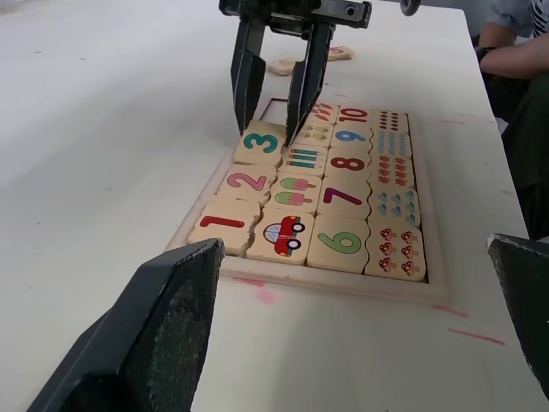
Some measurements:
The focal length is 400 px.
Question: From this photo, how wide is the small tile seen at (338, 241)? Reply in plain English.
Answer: It measures about 26 mm.

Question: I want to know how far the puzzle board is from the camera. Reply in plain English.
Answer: Somewhere near 208 mm.

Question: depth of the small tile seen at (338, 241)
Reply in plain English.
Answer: The small tile seen at (338, 241) sits about 196 mm away.

